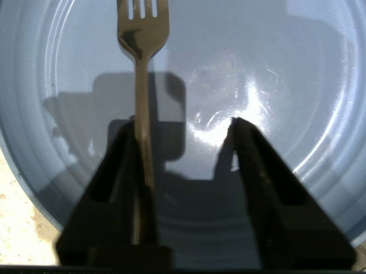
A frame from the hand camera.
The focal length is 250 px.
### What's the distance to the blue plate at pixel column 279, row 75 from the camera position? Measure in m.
0.131 m

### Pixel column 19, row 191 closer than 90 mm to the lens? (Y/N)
N

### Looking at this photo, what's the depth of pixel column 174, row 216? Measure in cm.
13.0 cm

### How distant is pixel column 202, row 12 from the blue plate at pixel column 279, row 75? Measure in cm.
5.0 cm

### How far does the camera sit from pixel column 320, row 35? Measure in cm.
12.8 cm

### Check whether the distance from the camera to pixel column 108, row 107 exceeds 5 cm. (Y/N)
Y

